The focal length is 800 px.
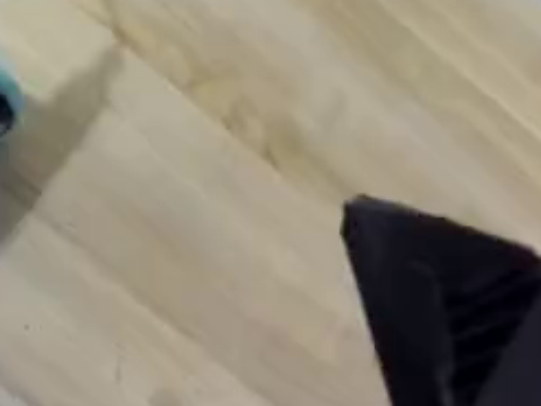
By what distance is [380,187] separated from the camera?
1.979ft

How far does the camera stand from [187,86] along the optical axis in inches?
21.82

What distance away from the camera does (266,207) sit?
0.556 m

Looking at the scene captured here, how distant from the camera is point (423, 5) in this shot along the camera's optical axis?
26.65 inches

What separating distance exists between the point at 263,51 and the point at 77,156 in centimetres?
17.0

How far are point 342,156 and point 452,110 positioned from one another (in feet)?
0.379

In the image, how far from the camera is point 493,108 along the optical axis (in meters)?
0.677

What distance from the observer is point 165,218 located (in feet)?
1.702

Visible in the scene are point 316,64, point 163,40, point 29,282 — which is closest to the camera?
point 29,282

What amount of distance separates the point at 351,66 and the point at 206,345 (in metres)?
0.248

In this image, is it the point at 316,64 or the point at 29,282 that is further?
the point at 316,64

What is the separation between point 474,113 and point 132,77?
28.6 cm

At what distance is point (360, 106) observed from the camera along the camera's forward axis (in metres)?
0.617

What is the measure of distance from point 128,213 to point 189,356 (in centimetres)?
9.7

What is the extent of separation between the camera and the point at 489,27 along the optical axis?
2.308 ft

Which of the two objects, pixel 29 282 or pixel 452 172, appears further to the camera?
pixel 452 172

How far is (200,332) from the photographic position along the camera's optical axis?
1.668 ft

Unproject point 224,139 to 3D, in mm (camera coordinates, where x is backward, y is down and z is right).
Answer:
(-555, -44, -33)

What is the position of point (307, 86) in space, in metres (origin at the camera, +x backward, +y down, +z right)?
(-0.600, -0.087, 0.026)

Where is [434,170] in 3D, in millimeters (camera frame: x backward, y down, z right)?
(-631, -26, 122)

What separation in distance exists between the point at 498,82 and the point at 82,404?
0.430m

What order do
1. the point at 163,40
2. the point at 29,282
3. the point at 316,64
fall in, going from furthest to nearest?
the point at 316,64 → the point at 163,40 → the point at 29,282
